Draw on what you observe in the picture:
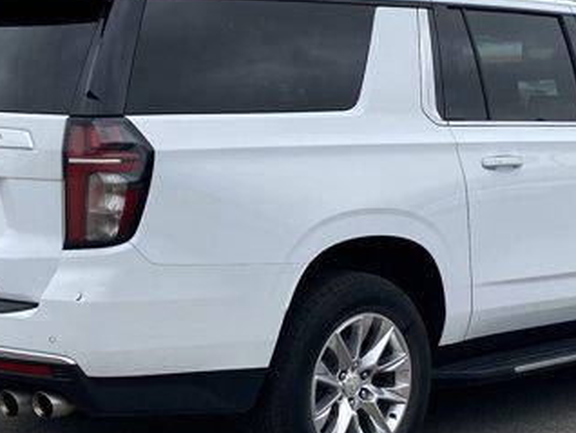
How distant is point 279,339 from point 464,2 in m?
1.72

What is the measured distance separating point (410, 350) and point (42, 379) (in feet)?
4.75

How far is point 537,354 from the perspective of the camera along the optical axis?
5685 mm

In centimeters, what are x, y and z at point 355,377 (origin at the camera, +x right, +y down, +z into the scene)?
(25, 59, 496)

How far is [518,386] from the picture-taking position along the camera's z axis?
677 cm

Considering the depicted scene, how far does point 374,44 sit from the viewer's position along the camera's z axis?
5188 millimetres

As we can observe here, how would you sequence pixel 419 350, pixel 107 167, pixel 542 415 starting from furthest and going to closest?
pixel 542 415 → pixel 419 350 → pixel 107 167

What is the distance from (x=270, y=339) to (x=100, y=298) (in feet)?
2.12

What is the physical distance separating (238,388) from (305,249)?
534 mm

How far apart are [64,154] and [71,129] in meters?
0.08

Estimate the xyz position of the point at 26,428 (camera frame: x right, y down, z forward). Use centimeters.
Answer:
(-113, 92, 594)

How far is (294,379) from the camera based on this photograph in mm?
4724

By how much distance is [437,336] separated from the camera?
17.7 ft

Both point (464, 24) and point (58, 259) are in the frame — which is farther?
point (464, 24)

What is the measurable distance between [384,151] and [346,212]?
1.12 ft

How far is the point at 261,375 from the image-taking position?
4.65 metres

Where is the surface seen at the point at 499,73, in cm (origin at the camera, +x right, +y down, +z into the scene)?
(88, -60, 564)

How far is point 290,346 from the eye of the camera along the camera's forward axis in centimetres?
474

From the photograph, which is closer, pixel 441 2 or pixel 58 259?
pixel 58 259

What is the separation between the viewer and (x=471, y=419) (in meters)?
6.14

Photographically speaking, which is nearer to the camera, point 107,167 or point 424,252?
point 107,167

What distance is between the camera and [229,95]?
4.67 m

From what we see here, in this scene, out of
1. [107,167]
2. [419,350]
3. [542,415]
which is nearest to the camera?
[107,167]
